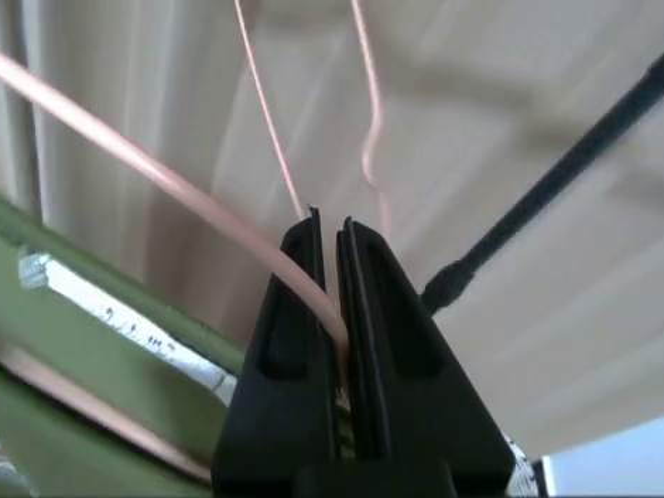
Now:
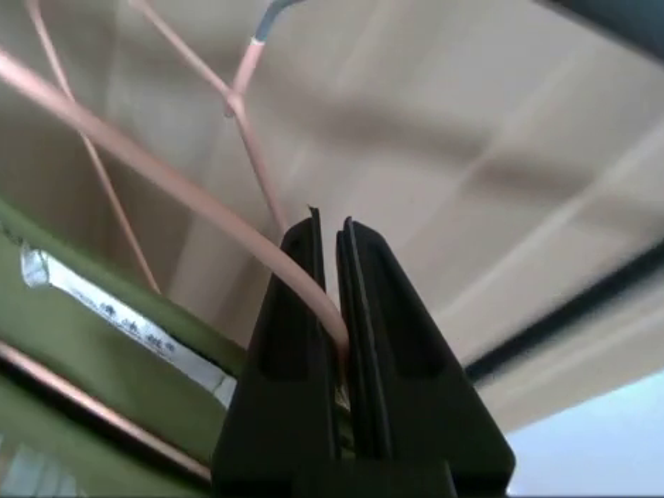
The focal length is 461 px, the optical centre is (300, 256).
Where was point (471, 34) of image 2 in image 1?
out of view
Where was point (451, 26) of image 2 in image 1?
out of view
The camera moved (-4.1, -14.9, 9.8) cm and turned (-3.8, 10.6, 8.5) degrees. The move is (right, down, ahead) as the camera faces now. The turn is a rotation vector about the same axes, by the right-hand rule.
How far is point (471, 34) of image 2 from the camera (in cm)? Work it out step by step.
Match in image 1: out of view, so can't triangulate
Estimated depth ≈ 40.7 cm
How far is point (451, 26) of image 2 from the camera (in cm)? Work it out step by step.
Match in image 1: out of view, so can't triangulate
Estimated depth ≈ 40.2 cm
